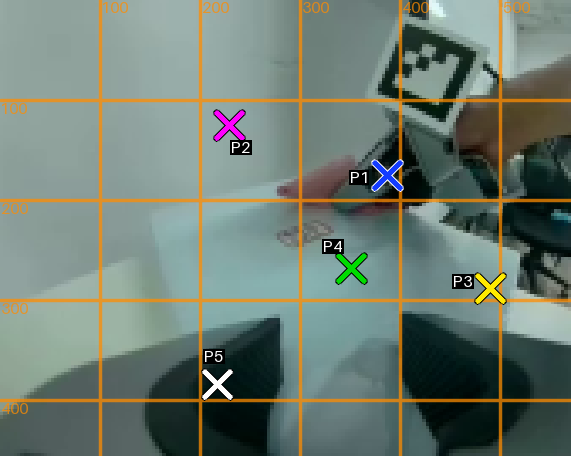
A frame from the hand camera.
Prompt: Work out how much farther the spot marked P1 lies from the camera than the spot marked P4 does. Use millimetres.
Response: 40 millimeters

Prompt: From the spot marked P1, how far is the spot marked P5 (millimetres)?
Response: 177 millimeters

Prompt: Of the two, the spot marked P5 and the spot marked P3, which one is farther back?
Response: the spot marked P3

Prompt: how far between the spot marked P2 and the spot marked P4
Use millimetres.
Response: 451 millimeters

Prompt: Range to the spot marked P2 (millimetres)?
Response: 473 millimeters

